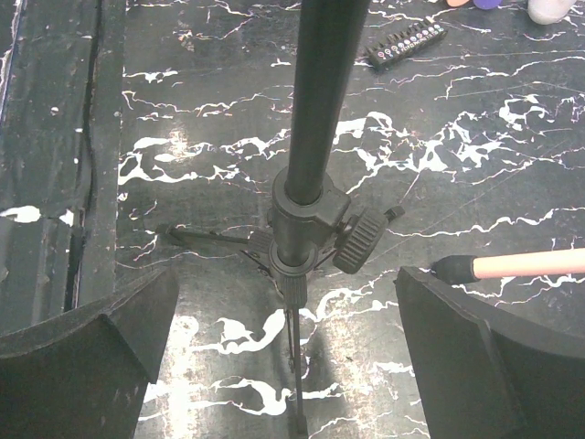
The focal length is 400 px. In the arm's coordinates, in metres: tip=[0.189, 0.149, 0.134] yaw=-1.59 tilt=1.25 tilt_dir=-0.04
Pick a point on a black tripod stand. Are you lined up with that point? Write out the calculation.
Black tripod stand: at (313, 235)
Spot straight below the gripper: (276, 319)
Gap right in the image ≈ 0.011 m
Gap up in the image ≈ 0.015 m
Image right, in the arm's axes = (cos(yaw), sin(yaw)) = (cos(-1.59), sin(-1.59)) = (-0.019, -1.000)
Image up, in the arm's axes = (-sin(yaw), cos(yaw)) = (1.000, -0.019)
Move = gap right · image right + gap up · image up = 0.011 · (-0.019, -1.000) + 0.015 · (1.000, -0.019) = (0.015, -0.011) m
New position = tip + move = (0.189, 0.149) + (0.015, -0.011) = (0.204, 0.138) m
Distance to move = √(0.015² + (-0.011)²) = 0.019 m
Lined up (within 0.02 m)? 0.019 < 0.02, so yes
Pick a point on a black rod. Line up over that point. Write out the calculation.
Black rod: at (318, 48)
Spot straight below the gripper: (276, 319)
Gap right in the image ≈ 0.003 m
Gap up in the image ≈ 0.026 m
Image right, in the arm's axes = (cos(yaw), sin(yaw)) = (cos(-1.59), sin(-1.59)) = (-0.019, -1.000)
Image up, in the arm's axes = (-sin(yaw), cos(yaw)) = (1.000, -0.019)
Move = gap right · image right + gap up · image up = 0.003 · (-0.019, -1.000) + 0.026 · (1.000, -0.019) = (0.026, -0.003) m
New position = tip + move = (0.189, 0.149) + (0.026, -0.003) = (0.215, 0.146) m
Distance to move = √(0.026² + (-0.003)²) = 0.026 m
Lined up already (within 0.02 m)? 0.026 ≥ 0.02, so no
